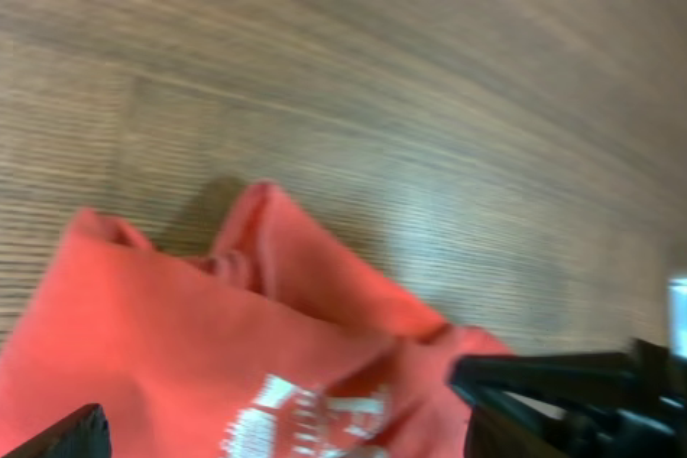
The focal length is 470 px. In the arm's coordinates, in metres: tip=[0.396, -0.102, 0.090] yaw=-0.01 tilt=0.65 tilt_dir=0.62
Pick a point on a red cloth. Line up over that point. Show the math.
Red cloth: at (259, 359)
Spot straight below the gripper: (162, 334)
Offset right in the picture ≈ 0.038 m
Offset up in the picture ≈ -0.015 m
Picture right, in the arm's axes = (cos(yaw), sin(yaw)) = (cos(-0.01), sin(-0.01)) = (1.000, -0.010)
Picture up, in the arm's axes = (-sin(yaw), cos(yaw)) = (0.010, 1.000)
Move = offset right × picture right + offset up × picture up = 0.038 × (1.000, -0.010) + (-0.015) × (0.010, 1.000) = (0.038, -0.015) m
Goal = tip + move = (0.396, -0.102) + (0.038, -0.015) = (0.434, -0.117) m
Length of the move = √(0.038² + (-0.015)²) = 0.041 m
Lined up to begin with (within 0.02 m)? 0.041 ≥ 0.02, so no
